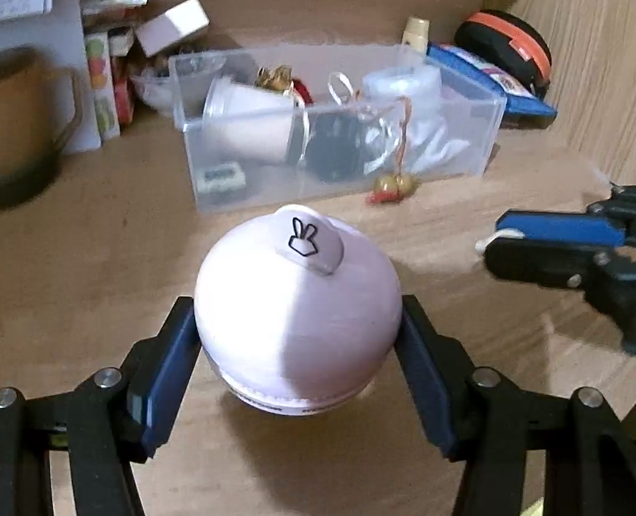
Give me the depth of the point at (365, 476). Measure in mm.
Depth: 139 mm.

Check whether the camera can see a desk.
yes

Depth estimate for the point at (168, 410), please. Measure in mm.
Approximately 79 mm.

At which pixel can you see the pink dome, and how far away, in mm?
(299, 315), 89 mm

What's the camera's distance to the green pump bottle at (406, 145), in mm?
The camera can't see the green pump bottle from here.

